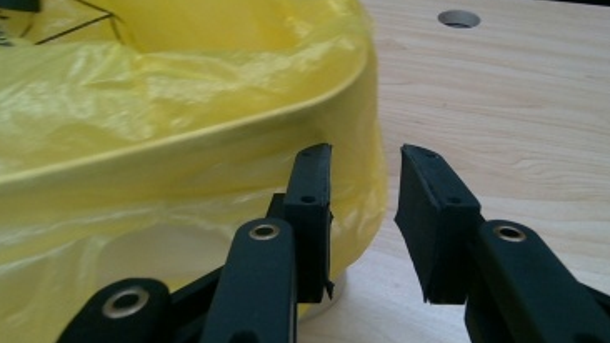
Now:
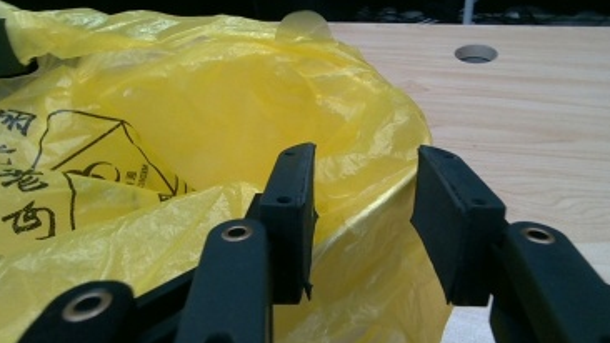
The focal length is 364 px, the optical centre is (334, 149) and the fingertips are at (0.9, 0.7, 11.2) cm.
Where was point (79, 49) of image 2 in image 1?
out of view
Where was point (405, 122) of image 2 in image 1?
[350, 49]
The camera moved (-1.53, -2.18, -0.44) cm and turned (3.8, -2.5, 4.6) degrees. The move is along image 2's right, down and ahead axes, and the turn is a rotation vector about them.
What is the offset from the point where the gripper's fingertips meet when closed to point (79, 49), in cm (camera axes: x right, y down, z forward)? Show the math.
Match in image 1: out of view, so can't triangulate
Depth by eye: about 17.3 cm
Right of the camera: about -12.3 cm
Down from the camera: about -4.8 cm
From the fingertips = (right, down, depth) - fingertips = (-12.3, -4.8, 17.3) - (0.9, 0.7, 11.2) = (-13.2, -5.5, 6.1) cm
If I closed now, would that point be between the fingertips? no
